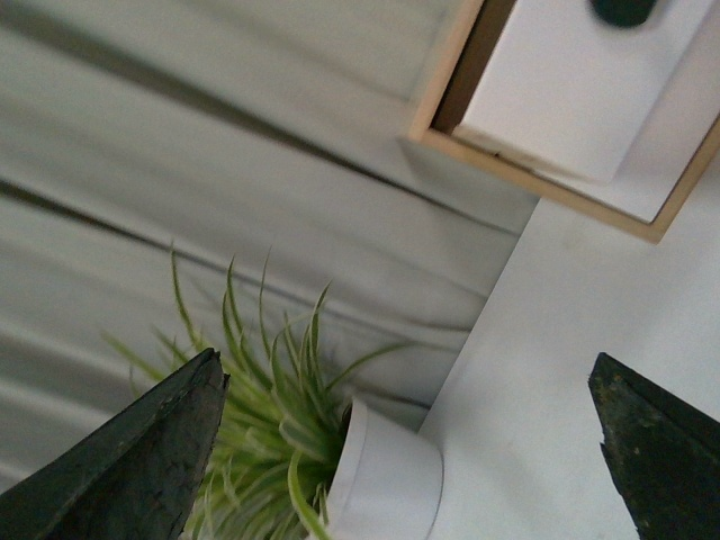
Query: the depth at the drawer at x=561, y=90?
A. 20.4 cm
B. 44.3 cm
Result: A
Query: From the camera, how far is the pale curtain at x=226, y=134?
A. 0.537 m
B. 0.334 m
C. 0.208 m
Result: A
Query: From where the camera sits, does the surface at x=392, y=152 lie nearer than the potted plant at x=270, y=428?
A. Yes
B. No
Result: B
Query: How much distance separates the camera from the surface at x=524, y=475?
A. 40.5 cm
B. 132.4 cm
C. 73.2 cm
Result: A
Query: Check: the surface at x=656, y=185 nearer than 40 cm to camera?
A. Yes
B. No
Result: A
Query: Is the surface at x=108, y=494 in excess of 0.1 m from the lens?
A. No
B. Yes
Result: A
